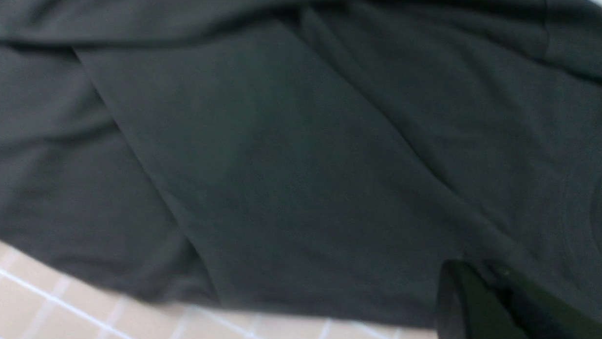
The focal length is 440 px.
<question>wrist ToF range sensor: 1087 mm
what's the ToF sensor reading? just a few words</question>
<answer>1087 mm</answer>
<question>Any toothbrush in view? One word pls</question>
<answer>No</answer>
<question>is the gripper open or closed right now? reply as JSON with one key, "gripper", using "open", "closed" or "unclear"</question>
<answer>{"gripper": "unclear"}</answer>
<question>Find the depth of pixel (449,10). Measure in centimetres.</question>
<answer>Roughly 39.7 centimeters</answer>
<question>Let me check the distance from the point at (281,166) to pixel (138,262). Measure in centimetres.</question>
<answer>Roughly 13.0 centimeters</answer>
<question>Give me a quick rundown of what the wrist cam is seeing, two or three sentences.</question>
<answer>A dark greenish-black piece of fabric, possibly a garment, is spread over most of the view with several folds and seams or creases running across it. Underneath, along the bottom left, is a light tan surface with a pale grid of lines, like tiles. A dark, blurry object that may be part of the gripper pokes in at the bottom right.</answer>
<question>If you measured straight from pixel (211,262) to pixel (191,75) with a ruler, what would you get (centimetres)?</question>
<answer>Roughly 16.3 centimeters</answer>
